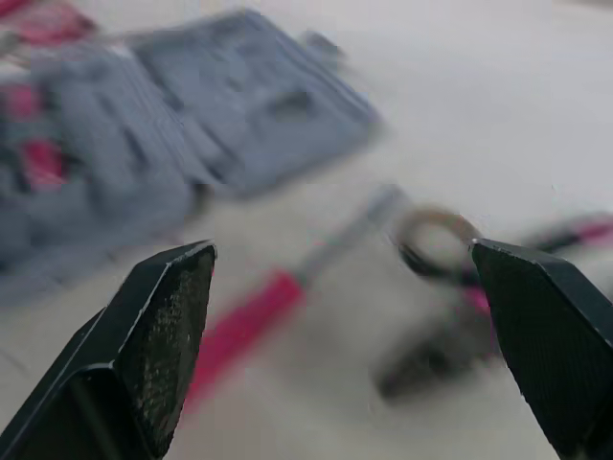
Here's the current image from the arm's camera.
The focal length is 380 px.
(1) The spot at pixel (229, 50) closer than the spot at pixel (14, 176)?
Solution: No.
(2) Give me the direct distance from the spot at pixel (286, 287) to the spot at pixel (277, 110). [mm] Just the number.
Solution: 137
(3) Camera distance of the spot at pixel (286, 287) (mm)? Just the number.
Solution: 179
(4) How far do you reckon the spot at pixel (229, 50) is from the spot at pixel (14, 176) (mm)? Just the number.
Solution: 184
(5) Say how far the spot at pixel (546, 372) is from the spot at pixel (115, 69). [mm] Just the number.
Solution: 327
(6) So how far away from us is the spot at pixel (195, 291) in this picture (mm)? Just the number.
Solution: 85
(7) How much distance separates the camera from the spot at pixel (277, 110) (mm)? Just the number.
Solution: 260
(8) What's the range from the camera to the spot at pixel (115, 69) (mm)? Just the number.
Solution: 287
